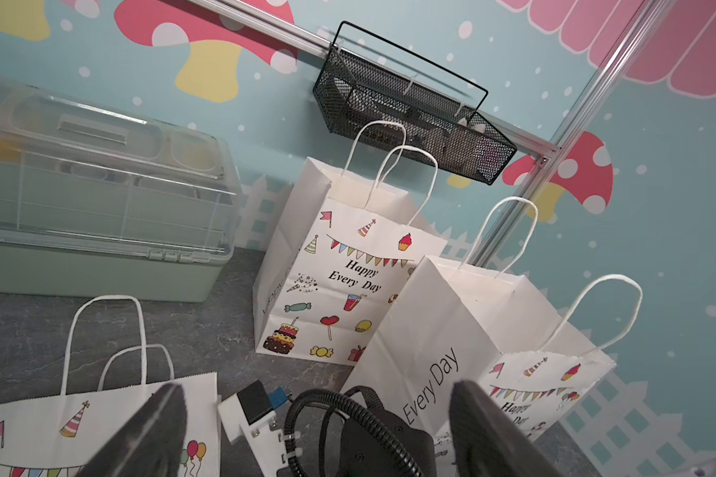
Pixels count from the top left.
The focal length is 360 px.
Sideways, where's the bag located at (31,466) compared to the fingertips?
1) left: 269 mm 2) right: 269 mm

1

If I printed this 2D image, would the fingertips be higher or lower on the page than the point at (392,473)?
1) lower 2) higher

2

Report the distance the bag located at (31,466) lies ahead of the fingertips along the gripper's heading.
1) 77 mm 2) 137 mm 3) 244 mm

2

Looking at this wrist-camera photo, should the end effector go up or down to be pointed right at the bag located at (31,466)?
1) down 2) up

1

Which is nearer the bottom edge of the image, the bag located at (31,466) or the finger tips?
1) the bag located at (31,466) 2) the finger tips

1

